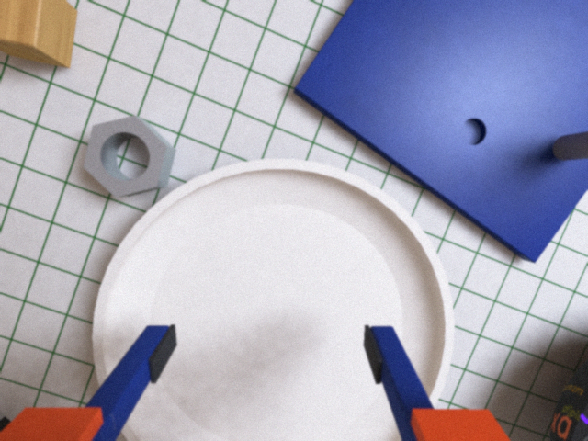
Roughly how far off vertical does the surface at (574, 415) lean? ~9 degrees
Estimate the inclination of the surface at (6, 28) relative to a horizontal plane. ~0 degrees
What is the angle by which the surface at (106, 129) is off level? ~0 degrees
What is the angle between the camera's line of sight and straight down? ~7 degrees
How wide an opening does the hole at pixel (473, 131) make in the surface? ~1.3 centimeters
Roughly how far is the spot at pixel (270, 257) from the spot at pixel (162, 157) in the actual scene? ~6.9 centimeters
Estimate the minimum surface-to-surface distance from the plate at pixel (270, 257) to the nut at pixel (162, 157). ~0.6 centimeters
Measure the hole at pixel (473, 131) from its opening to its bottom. ~0.5 centimeters
